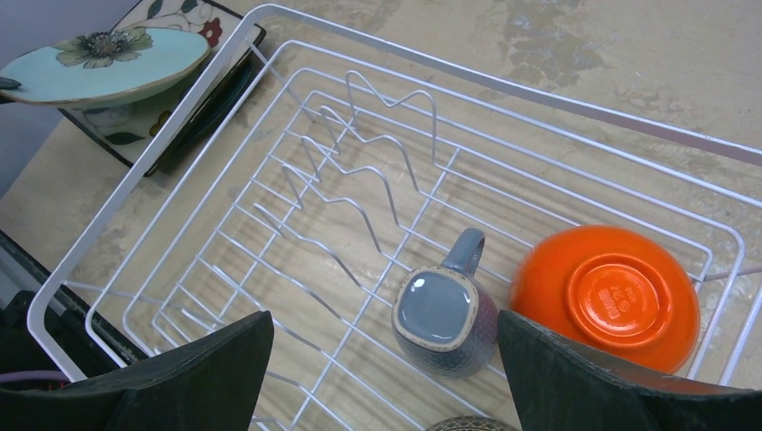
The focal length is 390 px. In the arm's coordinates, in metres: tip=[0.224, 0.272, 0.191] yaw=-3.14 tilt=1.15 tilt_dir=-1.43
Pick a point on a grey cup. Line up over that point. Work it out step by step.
Grey cup: pixel (446, 310)
Where the gripper would land: (418, 334)
Error right in the picture ≈ 0.015 m
Error up in the picture ≈ 0.012 m
Picture right, in the arm's axes = (cos(yaw), sin(yaw)) = (cos(-3.14), sin(-3.14)) = (-1.000, -0.002)
Picture up, in the arm's axes = (-sin(yaw), cos(yaw)) = (0.002, -1.000)
Move = error right × picture right + error up × picture up = 0.015 × (-1.000, -0.002) + 0.012 × (0.002, -1.000) = (-0.015, -0.012) m
Target = tip + move = (0.224, 0.272) + (-0.015, -0.012) = (0.209, 0.260) m
Distance to move = √((-0.015)² + (-0.012)²) = 0.019 m
Lined up to begin with (within 0.02 m)? 0.019 < 0.02, so yes
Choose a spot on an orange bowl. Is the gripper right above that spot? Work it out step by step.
Orange bowl: pixel (601, 285)
Where the gripper would land: (418, 334)
Error right in the picture ≈ 0.098 m
Error up in the picture ≈ 0.026 m
Picture right, in the arm's axes = (cos(yaw), sin(yaw)) = (cos(-3.14), sin(-3.14)) = (-1.000, -0.002)
Picture up, in the arm's axes = (-sin(yaw), cos(yaw)) = (0.002, -1.000)
Move = error right × picture right + error up × picture up = 0.098 × (-1.000, -0.002) + 0.026 × (0.002, -1.000) = (-0.098, -0.026) m
Target = tip + move = (0.224, 0.272) + (-0.098, -0.026) = (0.126, 0.246) m
Distance to move = √((-0.098)² + (-0.026)²) = 0.101 m
Lined up (within 0.02 m)? 0.101 ≥ 0.02, so no
